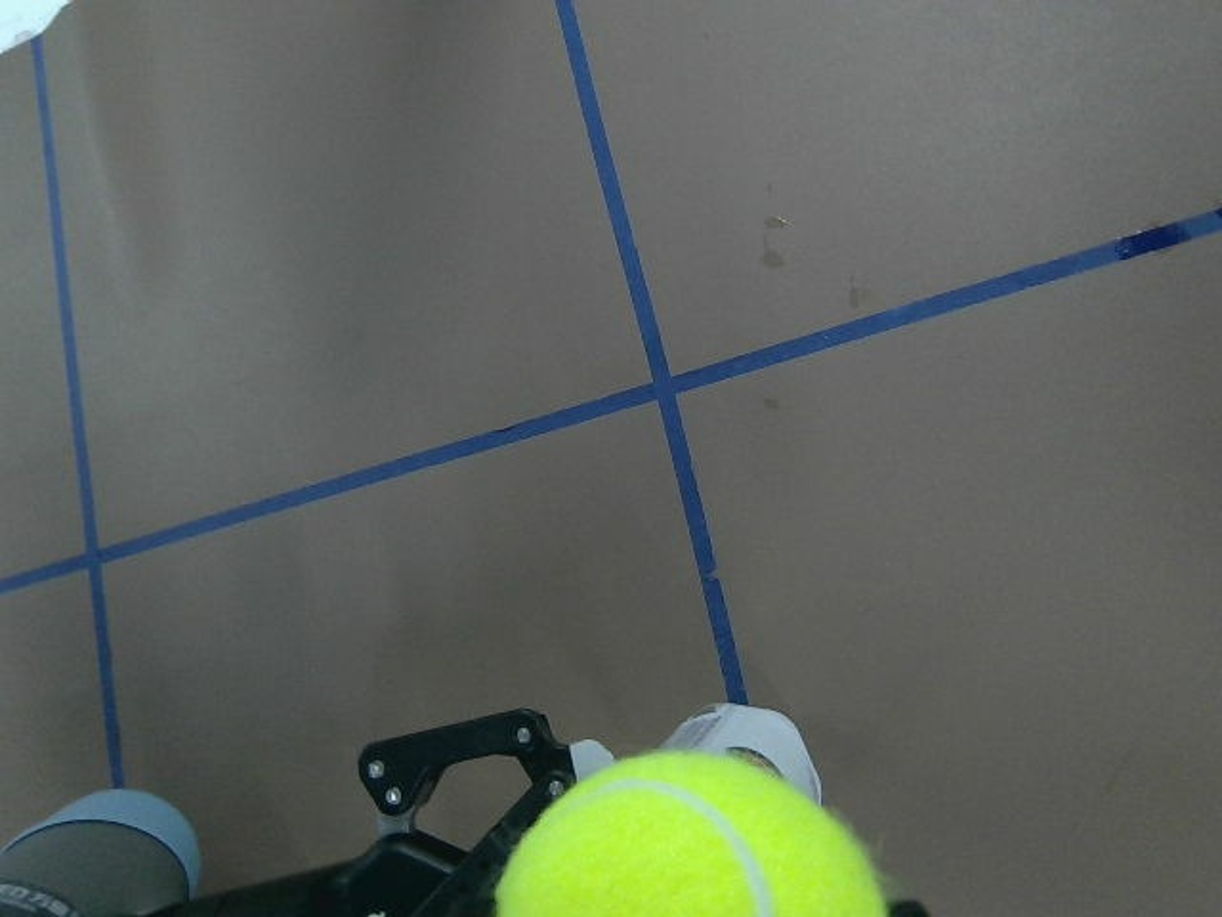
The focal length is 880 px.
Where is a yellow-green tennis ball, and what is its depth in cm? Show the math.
Position in the image: (673, 831)
Edge pixels: (527, 834), (850, 834)
Size in pixels = 850 - 527 = 323 px
True size ~ 5.8 cm
Distance from the camera = focal length * true size / size in pixels = 880 * 5.8 / 323 = 15.8 cm
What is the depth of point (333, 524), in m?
0.485
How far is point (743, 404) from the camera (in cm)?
44.0
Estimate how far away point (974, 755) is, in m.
0.396
